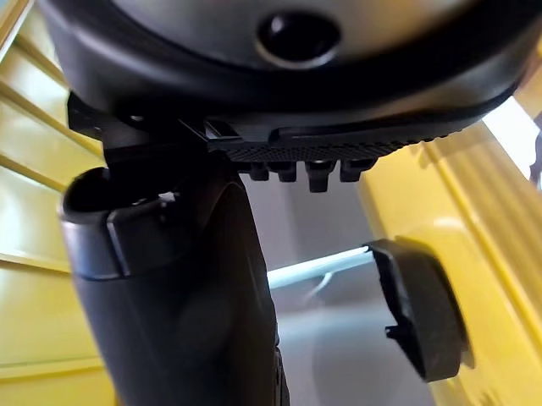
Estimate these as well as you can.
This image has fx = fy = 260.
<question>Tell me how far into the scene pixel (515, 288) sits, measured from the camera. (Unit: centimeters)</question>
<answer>13.6</answer>
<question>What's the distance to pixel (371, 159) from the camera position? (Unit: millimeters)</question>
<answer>97</answer>
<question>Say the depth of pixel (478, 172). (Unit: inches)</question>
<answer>6.2</answer>
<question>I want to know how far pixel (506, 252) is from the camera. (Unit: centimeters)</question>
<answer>14.1</answer>
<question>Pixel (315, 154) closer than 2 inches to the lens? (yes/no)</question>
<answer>no</answer>
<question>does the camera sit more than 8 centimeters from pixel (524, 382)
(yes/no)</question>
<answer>yes</answer>
